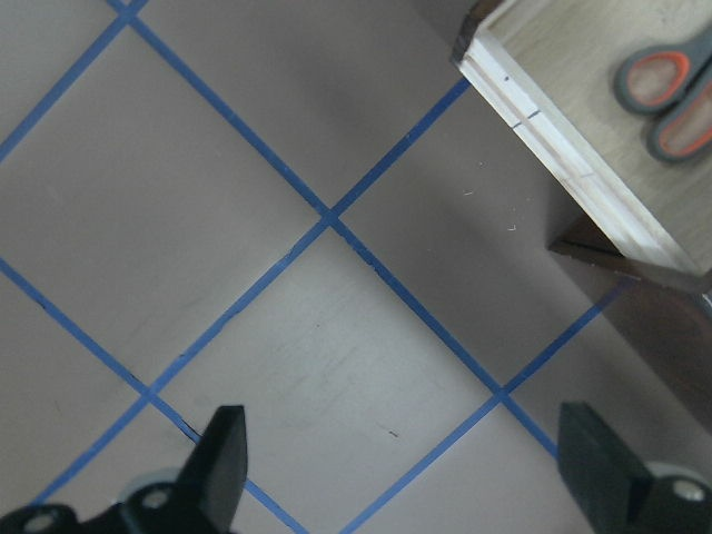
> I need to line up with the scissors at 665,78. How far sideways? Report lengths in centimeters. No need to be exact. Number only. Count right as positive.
19
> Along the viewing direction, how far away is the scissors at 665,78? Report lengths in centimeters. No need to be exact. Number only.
33
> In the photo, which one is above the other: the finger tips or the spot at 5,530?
the finger tips
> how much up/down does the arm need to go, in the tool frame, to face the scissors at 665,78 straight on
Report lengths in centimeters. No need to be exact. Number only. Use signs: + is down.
-16
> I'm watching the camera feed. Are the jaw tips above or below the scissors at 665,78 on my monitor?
below
